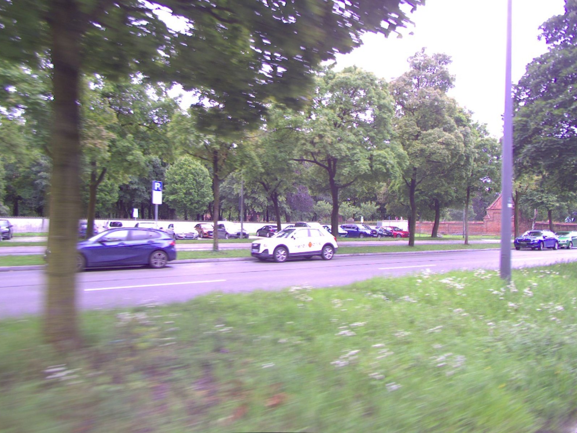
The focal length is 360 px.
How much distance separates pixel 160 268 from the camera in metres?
12.6

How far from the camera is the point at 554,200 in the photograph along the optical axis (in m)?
34.0

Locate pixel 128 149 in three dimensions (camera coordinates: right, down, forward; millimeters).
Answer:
(-9277, -3691, 20187)

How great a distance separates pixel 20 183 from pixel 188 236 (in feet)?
134

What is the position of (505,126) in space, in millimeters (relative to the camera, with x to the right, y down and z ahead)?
(4034, -1602, 6790)

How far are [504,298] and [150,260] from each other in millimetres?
10715

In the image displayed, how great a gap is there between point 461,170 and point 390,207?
19.9 meters

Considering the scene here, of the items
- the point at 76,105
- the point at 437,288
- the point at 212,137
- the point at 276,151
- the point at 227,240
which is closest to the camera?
the point at 76,105

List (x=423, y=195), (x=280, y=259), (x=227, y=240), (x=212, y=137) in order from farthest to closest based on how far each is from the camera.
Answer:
1. (x=423, y=195)
2. (x=227, y=240)
3. (x=280, y=259)
4. (x=212, y=137)

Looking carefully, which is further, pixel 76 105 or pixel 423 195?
pixel 423 195

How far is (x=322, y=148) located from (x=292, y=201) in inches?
1625

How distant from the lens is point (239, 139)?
491 cm

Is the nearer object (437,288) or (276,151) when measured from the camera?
(437,288)

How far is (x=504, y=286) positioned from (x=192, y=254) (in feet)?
42.3

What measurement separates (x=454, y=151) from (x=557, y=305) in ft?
60.4

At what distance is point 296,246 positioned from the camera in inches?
624

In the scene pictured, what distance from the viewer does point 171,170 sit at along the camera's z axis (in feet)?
154

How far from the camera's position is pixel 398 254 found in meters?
19.0

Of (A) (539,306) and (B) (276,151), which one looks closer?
(A) (539,306)

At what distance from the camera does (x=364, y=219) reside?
68.5m

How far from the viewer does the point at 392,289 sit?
22.3ft

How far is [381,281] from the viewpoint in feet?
24.4

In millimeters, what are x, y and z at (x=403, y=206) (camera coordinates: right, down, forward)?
(13424, -1112, 42169)
